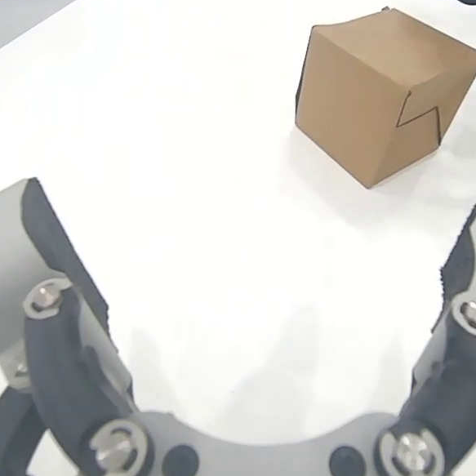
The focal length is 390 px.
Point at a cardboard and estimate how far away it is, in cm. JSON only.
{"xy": [385, 83], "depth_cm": 22.0}
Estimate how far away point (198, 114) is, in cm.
30.9
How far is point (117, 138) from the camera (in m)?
0.282
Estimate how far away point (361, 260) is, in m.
0.228
